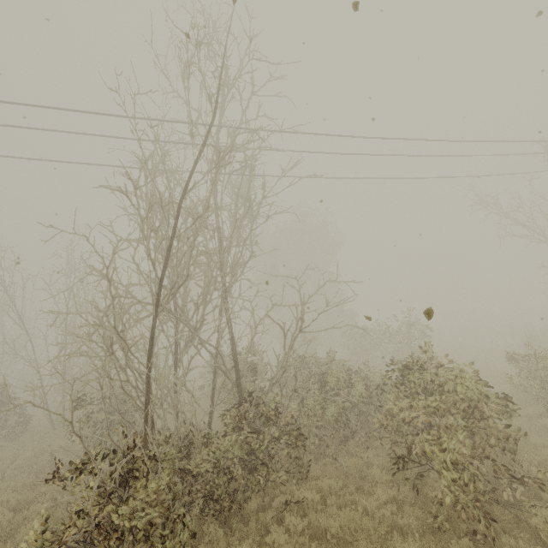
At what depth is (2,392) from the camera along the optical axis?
44.1 feet

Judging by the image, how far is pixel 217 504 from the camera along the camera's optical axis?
236 inches

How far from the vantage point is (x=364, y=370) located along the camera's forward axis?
1129cm

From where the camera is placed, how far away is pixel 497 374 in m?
13.7

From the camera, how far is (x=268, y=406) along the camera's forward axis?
697cm

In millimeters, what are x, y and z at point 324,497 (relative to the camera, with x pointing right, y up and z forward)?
(1235, -5427, 6641)

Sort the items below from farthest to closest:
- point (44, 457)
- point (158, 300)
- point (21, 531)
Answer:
point (44, 457) > point (21, 531) > point (158, 300)

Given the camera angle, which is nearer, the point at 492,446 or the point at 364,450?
the point at 492,446

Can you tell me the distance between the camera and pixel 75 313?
523 cm

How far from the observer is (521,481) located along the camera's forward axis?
5.57m

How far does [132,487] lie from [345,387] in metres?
6.59

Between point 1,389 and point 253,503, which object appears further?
point 1,389

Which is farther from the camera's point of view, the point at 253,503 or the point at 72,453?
the point at 253,503

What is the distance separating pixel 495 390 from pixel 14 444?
2200cm

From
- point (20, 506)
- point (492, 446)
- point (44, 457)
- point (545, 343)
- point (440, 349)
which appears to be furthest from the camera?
point (440, 349)

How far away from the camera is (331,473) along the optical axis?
23.3ft

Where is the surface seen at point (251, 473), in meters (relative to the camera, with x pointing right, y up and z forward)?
(-0.62, -5.50, 7.53)

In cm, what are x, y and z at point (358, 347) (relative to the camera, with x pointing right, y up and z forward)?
(637, -553, 2069)

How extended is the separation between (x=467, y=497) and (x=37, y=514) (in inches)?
395

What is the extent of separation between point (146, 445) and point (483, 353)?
2416cm

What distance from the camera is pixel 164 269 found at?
4.99 meters
